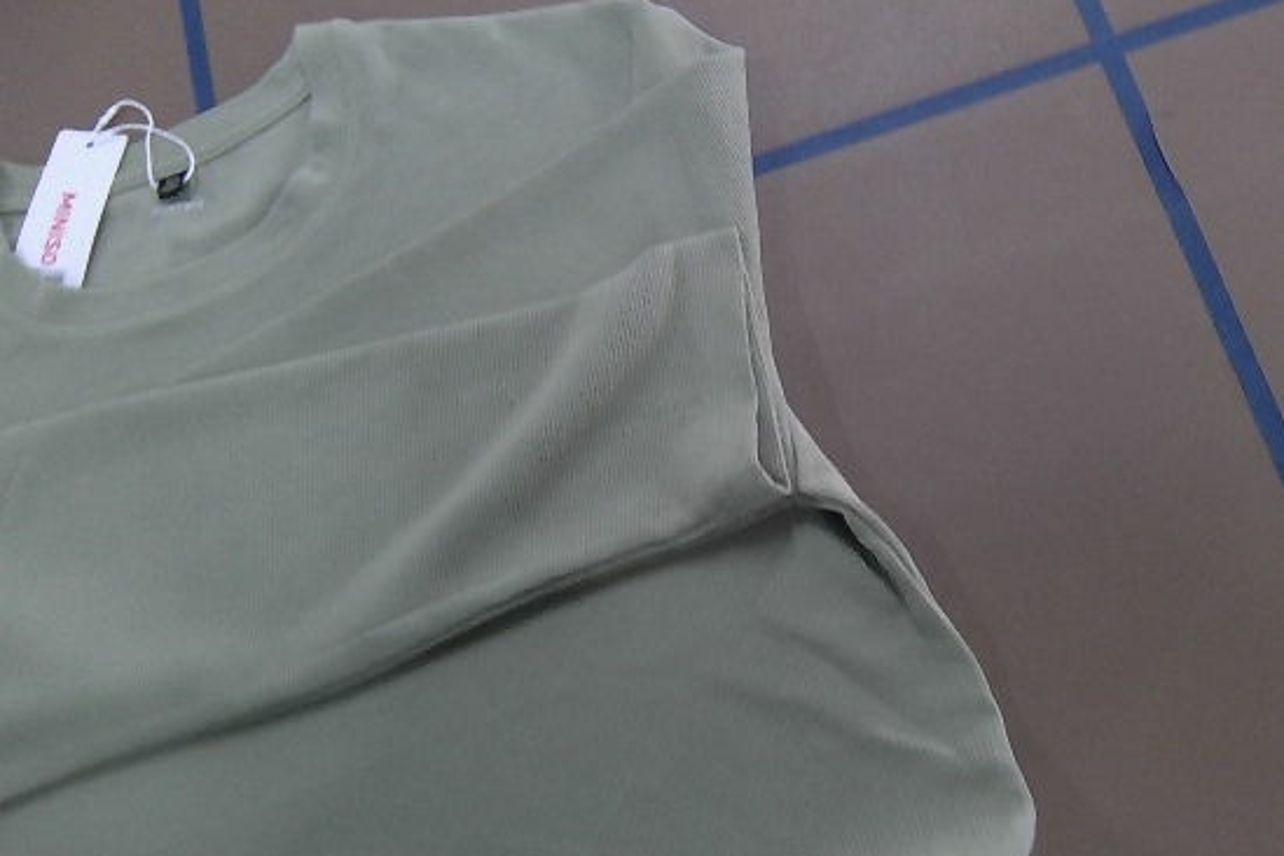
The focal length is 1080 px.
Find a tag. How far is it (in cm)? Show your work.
Pixel: (64, 211)
Edge pixels: (44, 276), (91, 131)
Size in pixels = √((91 - 44)² + (276 - 131)²) = 152 px
True size ≈ 7.4 cm
Depth = focal length · true size / size in pixels = 1080 · 7.4 / 152 = 52.6 cm
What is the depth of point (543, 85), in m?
0.490
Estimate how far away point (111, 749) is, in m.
0.433
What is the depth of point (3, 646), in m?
0.451
